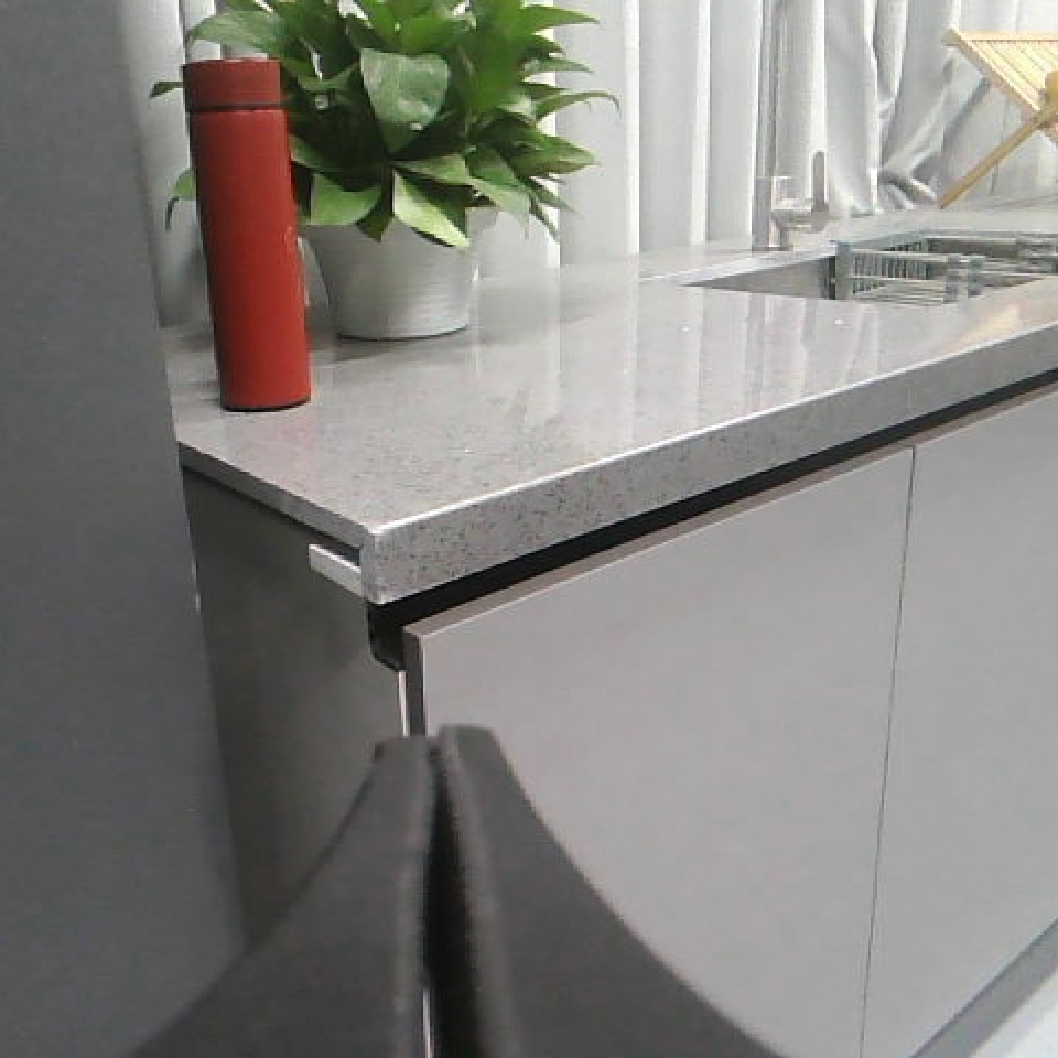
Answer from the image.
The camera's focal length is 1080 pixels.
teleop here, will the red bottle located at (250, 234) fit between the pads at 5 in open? Yes.
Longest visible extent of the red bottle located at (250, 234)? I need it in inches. Approximately 9.7 in.
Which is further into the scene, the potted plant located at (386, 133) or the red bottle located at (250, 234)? The potted plant.
